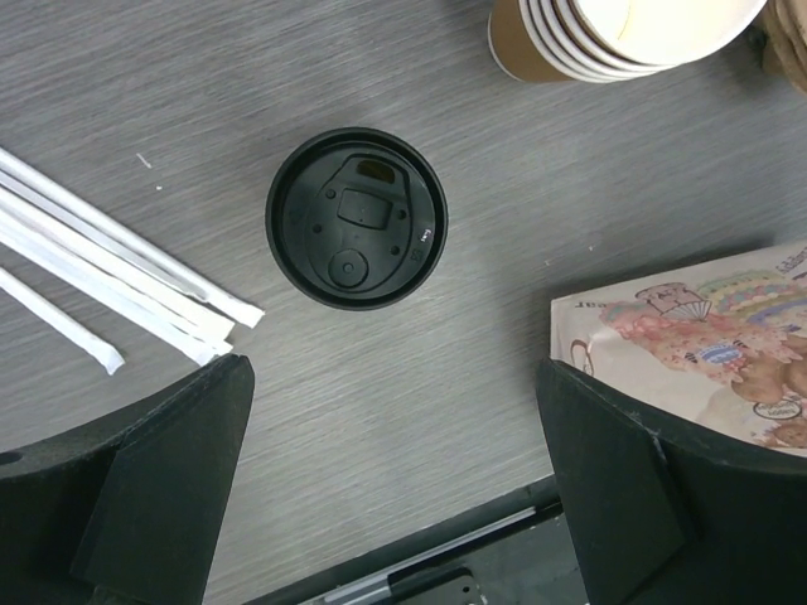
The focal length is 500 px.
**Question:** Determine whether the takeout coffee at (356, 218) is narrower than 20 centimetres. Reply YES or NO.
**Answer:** YES.

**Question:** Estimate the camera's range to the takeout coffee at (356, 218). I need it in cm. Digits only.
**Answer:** 23.3

